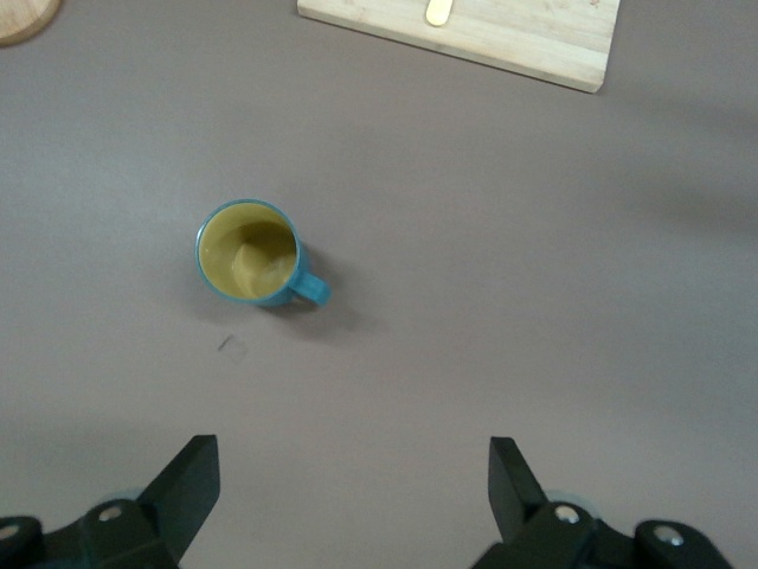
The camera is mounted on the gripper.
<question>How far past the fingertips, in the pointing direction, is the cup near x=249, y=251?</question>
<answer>0.292 m.</answer>
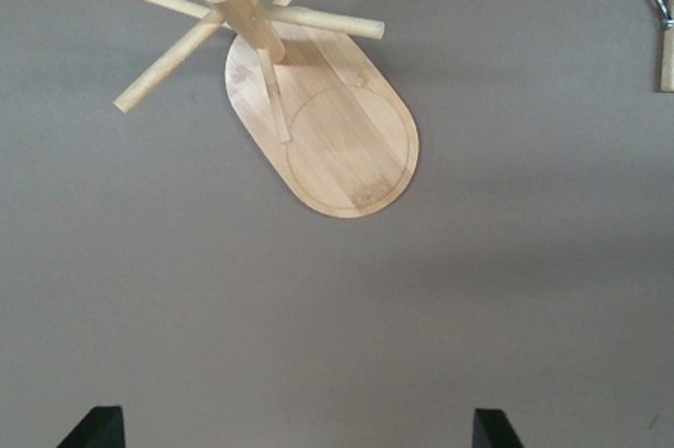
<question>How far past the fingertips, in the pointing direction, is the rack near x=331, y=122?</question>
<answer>0.422 m.</answer>
